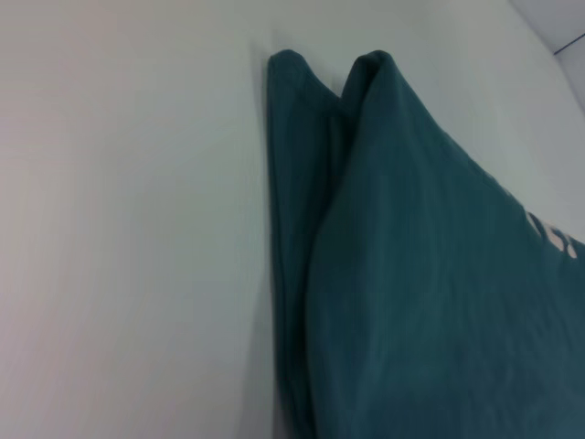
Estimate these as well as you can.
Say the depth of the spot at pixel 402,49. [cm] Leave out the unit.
49.5
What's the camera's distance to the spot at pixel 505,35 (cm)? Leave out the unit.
86.4
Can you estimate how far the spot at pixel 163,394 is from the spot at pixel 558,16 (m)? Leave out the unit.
1.137
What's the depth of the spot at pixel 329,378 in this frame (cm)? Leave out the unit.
21.9
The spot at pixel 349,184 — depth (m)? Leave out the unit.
0.290
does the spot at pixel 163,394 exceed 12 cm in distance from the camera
Yes
